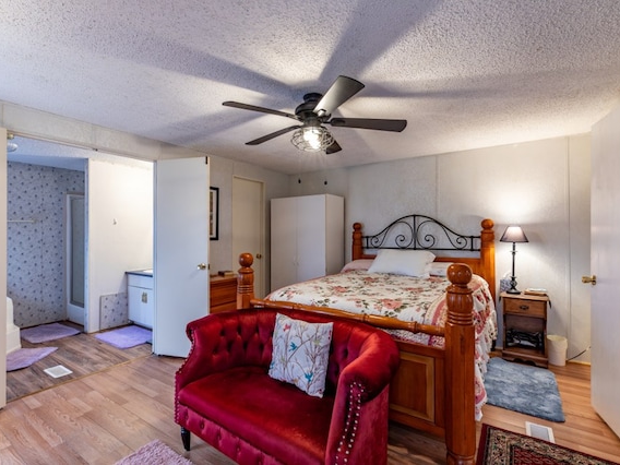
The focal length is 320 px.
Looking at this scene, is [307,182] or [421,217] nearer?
[421,217]

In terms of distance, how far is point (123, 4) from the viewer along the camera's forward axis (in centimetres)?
145

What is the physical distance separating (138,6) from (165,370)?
301 centimetres

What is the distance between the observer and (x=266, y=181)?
509 centimetres

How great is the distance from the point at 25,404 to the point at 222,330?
6.21 feet

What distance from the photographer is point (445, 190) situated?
414 cm

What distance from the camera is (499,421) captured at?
2296 millimetres

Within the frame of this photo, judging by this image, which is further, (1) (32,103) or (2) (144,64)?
(1) (32,103)

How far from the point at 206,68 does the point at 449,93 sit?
174cm

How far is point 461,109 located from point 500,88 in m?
0.38

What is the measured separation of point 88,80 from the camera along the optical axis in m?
2.17

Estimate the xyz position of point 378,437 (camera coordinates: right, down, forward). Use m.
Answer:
(0.31, 0.94, 1.46)

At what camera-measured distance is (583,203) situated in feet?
11.1

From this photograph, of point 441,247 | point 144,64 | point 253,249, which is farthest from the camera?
point 253,249

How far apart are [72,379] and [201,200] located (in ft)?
6.76

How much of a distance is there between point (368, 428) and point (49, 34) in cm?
252

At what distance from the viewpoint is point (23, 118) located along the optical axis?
2596 mm

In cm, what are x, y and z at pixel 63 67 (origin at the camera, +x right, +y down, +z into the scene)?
(-158, -106, 200)

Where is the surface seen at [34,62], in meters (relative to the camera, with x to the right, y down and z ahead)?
(-1.73, -1.06, 1.94)

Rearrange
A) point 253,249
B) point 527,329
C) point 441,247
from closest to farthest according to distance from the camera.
point 527,329 < point 441,247 < point 253,249

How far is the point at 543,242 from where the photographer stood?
141 inches

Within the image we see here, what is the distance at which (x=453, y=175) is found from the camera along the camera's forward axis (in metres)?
4.08

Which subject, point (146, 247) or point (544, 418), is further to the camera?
point (146, 247)
